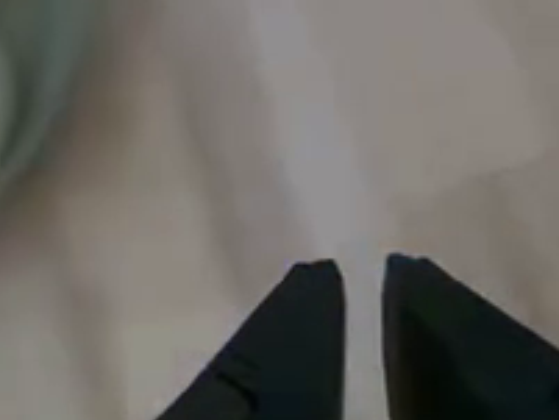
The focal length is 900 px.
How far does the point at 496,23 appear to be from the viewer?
25.7 centimetres

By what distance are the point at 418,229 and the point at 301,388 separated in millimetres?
183

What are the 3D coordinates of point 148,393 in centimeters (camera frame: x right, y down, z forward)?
(-3.7, 5.1, 25.9)

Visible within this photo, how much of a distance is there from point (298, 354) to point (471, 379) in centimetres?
1.5

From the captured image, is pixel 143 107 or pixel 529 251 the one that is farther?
pixel 143 107

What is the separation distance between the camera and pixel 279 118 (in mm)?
265

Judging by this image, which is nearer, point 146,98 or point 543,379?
point 543,379

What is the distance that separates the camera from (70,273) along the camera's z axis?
0.270 m

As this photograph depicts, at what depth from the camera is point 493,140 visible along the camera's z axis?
9.89 inches

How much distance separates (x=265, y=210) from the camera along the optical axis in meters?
0.261

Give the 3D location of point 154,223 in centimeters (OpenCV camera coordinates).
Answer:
(-3.7, 0.4, 26.8)

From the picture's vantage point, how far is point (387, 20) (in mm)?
264

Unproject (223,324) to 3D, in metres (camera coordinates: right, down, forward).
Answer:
(-0.016, 0.032, 0.258)

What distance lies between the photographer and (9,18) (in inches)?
10.51

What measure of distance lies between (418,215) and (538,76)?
0.170 ft

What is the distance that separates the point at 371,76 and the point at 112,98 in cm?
8.1

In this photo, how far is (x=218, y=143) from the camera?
268mm

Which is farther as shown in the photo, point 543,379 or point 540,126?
point 540,126

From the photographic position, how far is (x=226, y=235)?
26.2 cm

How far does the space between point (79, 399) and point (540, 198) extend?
141 mm

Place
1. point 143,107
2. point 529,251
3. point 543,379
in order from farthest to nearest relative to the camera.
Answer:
point 143,107
point 529,251
point 543,379

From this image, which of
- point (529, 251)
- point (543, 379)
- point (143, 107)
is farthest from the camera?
point (143, 107)

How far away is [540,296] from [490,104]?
0.179 feet
